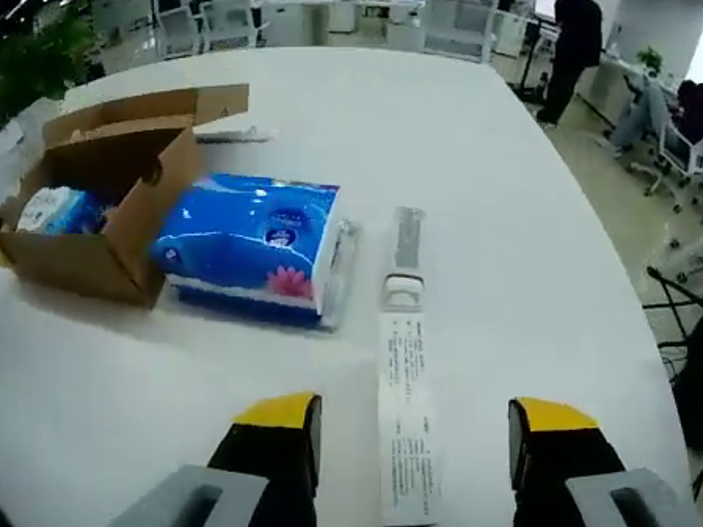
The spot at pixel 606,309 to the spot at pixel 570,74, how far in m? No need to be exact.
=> 2.76
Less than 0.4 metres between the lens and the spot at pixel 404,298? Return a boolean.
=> true
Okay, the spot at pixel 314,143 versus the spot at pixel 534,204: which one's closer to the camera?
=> spot at pixel 534,204
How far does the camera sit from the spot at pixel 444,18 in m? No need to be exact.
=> 1.64
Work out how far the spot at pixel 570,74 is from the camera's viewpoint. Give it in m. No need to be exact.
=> 1.94
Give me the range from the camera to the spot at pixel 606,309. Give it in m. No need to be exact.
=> 0.25
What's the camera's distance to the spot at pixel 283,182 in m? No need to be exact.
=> 0.26
